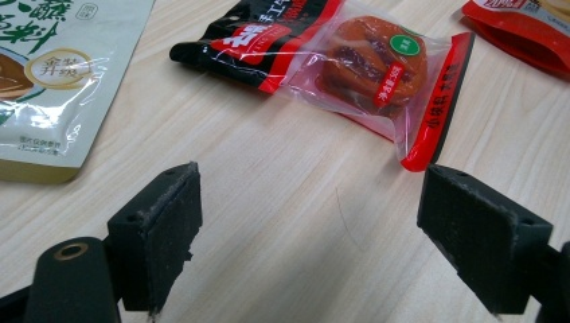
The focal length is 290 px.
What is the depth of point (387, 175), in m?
0.150
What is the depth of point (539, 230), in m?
0.062
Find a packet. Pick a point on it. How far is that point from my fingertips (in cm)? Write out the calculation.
Where the fingertips would meet: at (309, 181), depth ≈ 11.4 cm
Packet: at (323, 53), depth ≈ 15.4 cm
Forward = object depth - fingertip depth = 15.4 - 11.4 = 4.0 cm
Right of the fingertips ≈ 1.1 cm
Down from the fingertips ≈ -6.5 cm
Distance = sqrt(forward^2 + right^2 + down^2) = sqrt(4.0^2 + 1.1^2 + (-6.5)^2) = 7.7 cm
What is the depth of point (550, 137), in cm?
17.0
